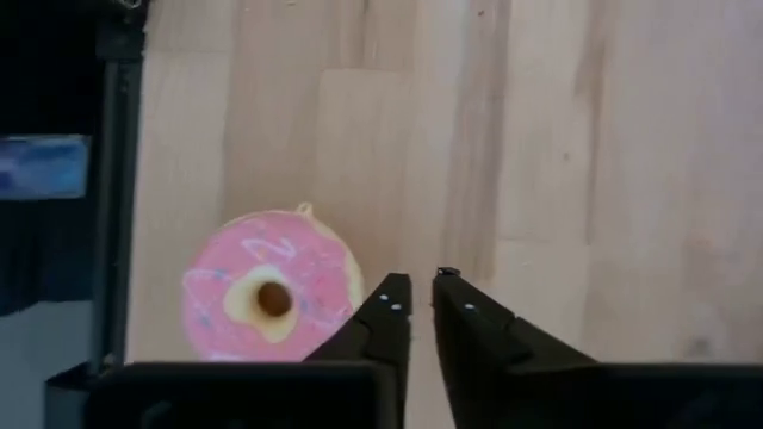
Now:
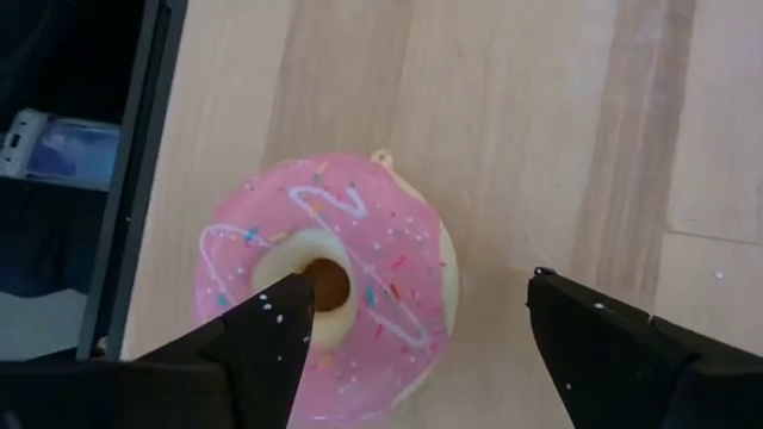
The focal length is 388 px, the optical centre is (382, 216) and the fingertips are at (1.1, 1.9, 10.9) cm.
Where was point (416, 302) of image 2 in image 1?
[333, 305]
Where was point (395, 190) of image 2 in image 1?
[314, 235]
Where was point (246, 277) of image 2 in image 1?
[220, 302]
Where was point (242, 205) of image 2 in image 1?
[211, 254]
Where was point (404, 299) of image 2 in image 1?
[326, 305]
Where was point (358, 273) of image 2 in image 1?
[295, 292]
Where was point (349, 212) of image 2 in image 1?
[285, 254]
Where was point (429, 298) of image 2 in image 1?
[341, 302]
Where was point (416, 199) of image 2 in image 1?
[329, 239]
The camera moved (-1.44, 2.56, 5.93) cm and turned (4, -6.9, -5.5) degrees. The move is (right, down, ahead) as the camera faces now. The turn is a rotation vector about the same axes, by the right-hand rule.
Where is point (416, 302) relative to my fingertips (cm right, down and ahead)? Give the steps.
Match in image 1: (333, 305)
Lens distortion: small
Without the rotation = (333, 305) rotated by (-4, 6.9, 5.5) degrees = (370, 330)
Parallax in x = 370 − 416 = -46 px
Pixels from centre = 370 − 382 = -12 px
Depth = (focal length × move right − pixels from centre × move ahead) / parallax = (388 × (-1.44) − (-12) × 5.93) / (-46) = (-558.72 − (-71.16)) / (-46) = -487.56 / (-46) = 10.6 cm
Right of the camera = (x − centre x) × depth / focal length = (416 − 382) × 10.6 / 388 = 0.9 cm
Down from the camera = (y − centre y) × depth / focal length = (302 − 216) × 10.6 / 388 = 2.3 cm
Offset = (right, down, depth) − fingertips = (0.9, 2.3, 10.6) − (1.1, 1.9, 10.9) = (-0.2, 0.4, -0.3) cm
Is that point where the fingertips would close? yes
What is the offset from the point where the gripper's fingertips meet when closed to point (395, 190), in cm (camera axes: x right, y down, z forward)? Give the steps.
Match in image 1: (314, 235)
Lens distortion: small
Without the rotation = (314, 235) rotated by (-4, 6.9, 5.5) degrees = (358, 257)
Parallax in y = 257 − 190 = 67 px
Pixels from centre = 257 − 216 = 41 px
Depth = (focal length × move down − pixels from centre × move ahead) / parallax = (388 × 2.56 − 41 × 5.93) / 67 = (993.28 − 243.13) / 67 = 750.15 / 67 = 11.2 cm
Right of the camera = (x − centre x) × depth / focal length = (395 − 382) × 11.2 / 388 = 0.4 cm
Down from the camera = (y − centre y) × depth / focal length = (190 − 216) × 11.2 / 388 = -0.8 cm
Offset = (right, down, depth) − fingertips = (0.4, -0.8, 11.2) − (1.1, 1.9, 10.9) = (-0.7, -2.7, 0.3) cm
Is that point where the fingertips would close? no
